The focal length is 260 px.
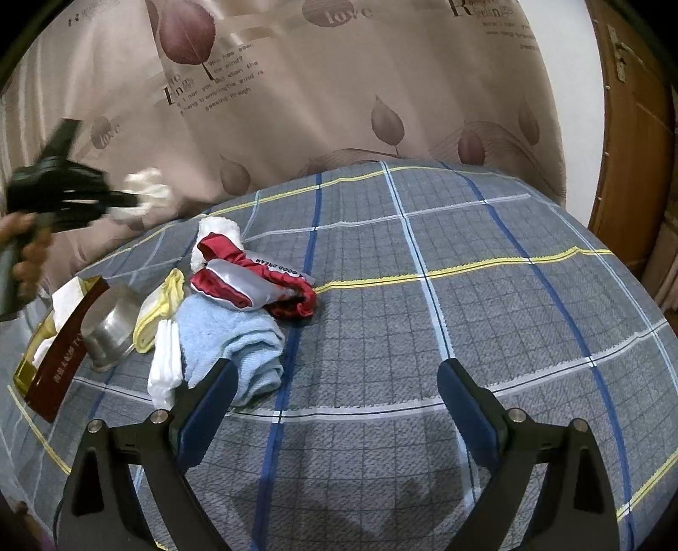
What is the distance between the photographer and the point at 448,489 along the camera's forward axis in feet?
0.286

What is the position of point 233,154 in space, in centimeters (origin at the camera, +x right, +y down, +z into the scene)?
(-17.6, -22.4, 37.2)

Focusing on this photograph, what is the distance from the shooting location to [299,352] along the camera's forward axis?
17.5 centimetres

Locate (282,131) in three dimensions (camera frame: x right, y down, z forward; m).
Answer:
(-0.088, -0.246, 0.352)

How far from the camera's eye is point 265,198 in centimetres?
39.4

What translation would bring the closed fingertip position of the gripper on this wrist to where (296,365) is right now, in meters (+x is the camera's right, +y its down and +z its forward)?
(-0.029, 0.015, 0.038)

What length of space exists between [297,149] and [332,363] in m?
0.354

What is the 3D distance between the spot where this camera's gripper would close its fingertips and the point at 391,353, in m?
0.044

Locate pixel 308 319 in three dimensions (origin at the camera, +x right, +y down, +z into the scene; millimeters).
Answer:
(-23, 24, 197)

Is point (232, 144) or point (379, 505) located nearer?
point (379, 505)

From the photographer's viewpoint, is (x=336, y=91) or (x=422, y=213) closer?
(x=422, y=213)

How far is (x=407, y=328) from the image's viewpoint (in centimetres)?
17.2

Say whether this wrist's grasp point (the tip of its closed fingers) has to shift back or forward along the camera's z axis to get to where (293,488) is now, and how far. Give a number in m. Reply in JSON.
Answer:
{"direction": "back", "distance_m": 0.027}

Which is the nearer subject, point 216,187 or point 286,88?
point 286,88

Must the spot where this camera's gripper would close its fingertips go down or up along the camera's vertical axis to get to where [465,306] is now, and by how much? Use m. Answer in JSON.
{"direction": "up", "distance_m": 0.023}

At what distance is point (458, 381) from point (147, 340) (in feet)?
0.820

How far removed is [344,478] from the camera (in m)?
0.104

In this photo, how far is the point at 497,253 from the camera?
0.204m

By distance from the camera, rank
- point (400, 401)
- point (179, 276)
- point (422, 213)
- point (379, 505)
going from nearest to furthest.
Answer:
point (379, 505)
point (400, 401)
point (179, 276)
point (422, 213)

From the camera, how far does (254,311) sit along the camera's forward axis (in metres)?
0.161

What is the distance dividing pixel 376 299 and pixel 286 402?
10.1 centimetres

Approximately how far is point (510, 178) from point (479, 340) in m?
0.317

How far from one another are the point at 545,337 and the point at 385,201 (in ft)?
0.797

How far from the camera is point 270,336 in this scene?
0.150m

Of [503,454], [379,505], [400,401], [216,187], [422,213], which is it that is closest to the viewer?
[503,454]

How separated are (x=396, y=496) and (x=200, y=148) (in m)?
0.510

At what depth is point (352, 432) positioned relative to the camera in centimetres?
12.4
